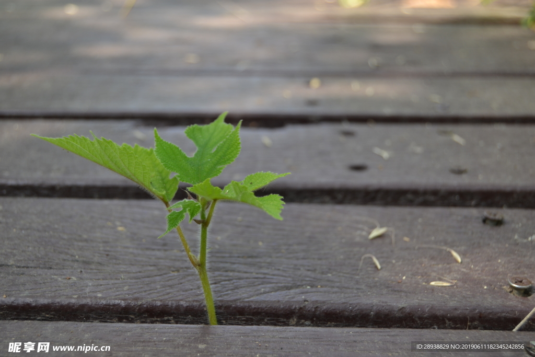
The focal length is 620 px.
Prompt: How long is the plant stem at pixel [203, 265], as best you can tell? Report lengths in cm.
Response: 5.1 centimetres

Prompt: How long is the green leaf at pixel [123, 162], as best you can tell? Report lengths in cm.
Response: 6.5 centimetres

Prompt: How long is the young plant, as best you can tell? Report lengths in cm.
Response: 11.2 centimetres

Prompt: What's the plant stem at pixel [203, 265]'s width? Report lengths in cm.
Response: 0.3 centimetres

